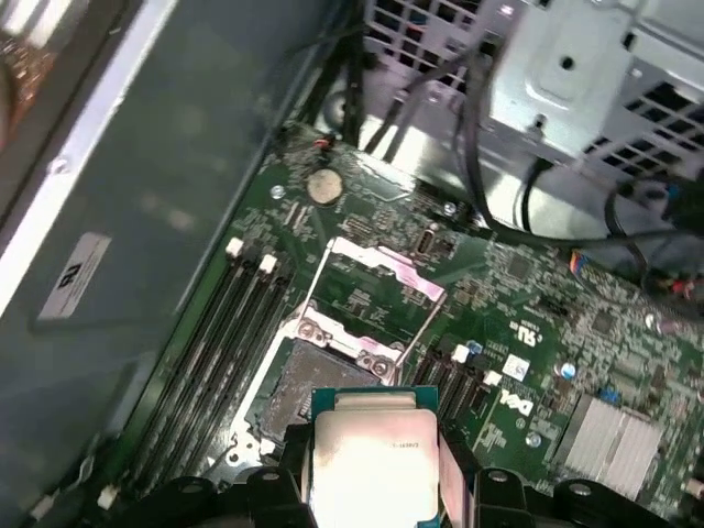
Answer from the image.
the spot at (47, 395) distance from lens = 16.1 centimeters
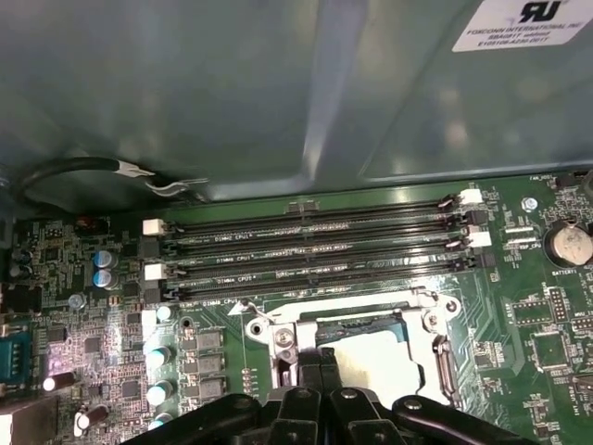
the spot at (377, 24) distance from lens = 8.0 centimeters
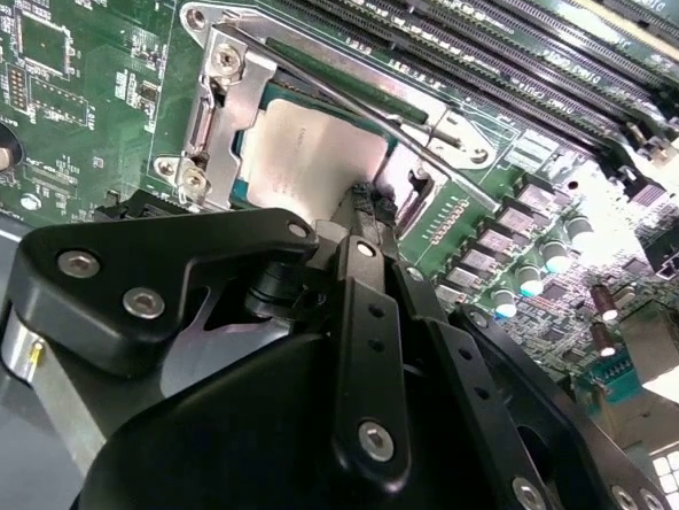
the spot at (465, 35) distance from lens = 11.9 centimeters
